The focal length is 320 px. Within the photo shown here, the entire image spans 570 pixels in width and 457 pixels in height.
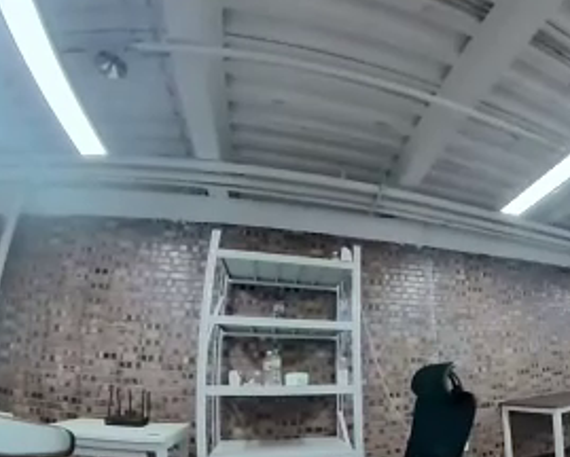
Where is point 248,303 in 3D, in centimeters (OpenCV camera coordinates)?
(-30.0, 58.1, 265.4)

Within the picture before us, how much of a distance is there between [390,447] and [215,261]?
192.1cm

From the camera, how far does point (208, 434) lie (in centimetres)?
214.1

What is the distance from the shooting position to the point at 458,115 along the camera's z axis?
1.815 m

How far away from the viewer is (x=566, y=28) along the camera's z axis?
1.281 metres

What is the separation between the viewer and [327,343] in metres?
2.491

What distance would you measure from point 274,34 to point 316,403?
2.498 meters

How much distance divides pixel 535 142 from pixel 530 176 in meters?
0.501

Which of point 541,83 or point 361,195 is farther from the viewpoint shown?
point 361,195

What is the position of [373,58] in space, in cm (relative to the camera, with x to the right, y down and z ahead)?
(46.7, -108.0, 194.0)

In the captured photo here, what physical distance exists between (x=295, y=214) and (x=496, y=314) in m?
2.186

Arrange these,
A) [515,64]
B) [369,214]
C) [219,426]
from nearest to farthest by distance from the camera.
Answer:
1. [515,64]
2. [219,426]
3. [369,214]

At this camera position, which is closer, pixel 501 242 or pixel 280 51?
pixel 280 51

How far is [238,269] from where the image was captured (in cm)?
243.4

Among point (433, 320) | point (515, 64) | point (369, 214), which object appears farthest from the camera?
point (369, 214)

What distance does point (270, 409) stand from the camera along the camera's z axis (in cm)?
227.3

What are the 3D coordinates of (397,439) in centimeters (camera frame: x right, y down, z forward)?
(77.3, 168.8, 212.7)

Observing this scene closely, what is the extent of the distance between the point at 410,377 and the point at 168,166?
2.528 metres

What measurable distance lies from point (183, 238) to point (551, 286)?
3.854 m

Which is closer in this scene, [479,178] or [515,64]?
[515,64]

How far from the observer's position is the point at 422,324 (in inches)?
100.77

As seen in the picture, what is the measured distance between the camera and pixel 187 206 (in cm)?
303.9

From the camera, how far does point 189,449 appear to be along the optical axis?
215.4 centimetres
